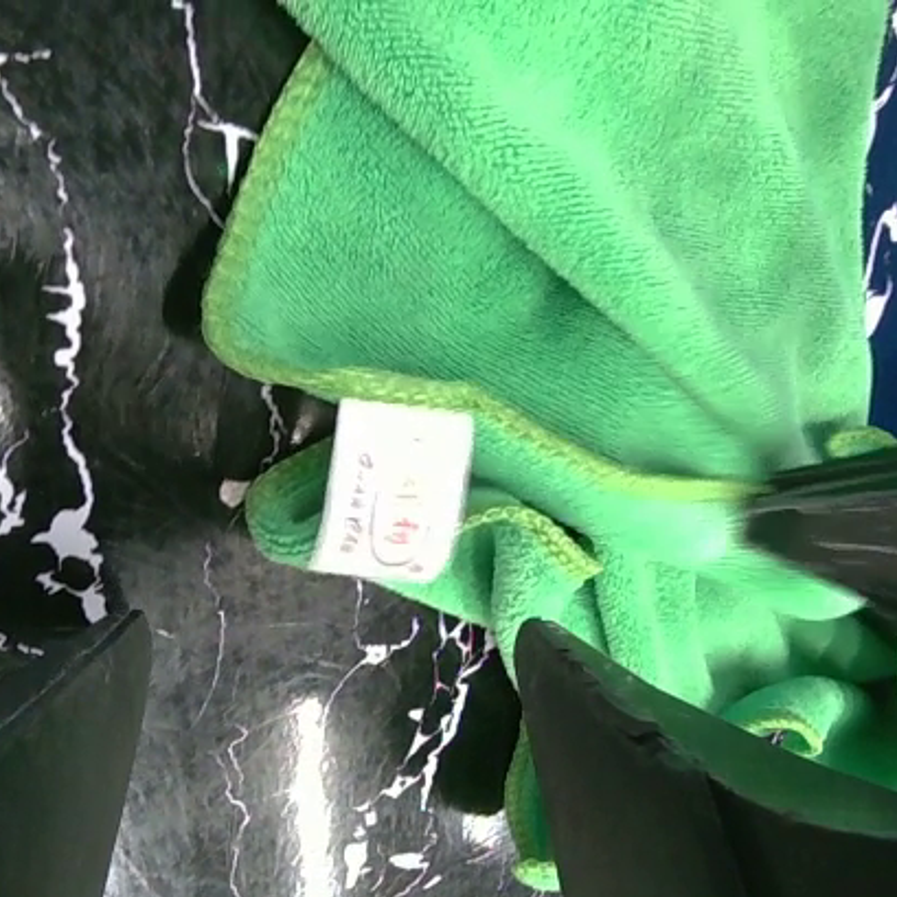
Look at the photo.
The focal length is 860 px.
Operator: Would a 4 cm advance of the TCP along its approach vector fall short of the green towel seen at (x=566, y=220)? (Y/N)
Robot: Y
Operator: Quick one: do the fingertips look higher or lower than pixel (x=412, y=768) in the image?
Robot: higher
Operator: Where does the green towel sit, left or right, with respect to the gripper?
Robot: right
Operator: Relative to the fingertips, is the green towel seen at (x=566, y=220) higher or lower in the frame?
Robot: higher
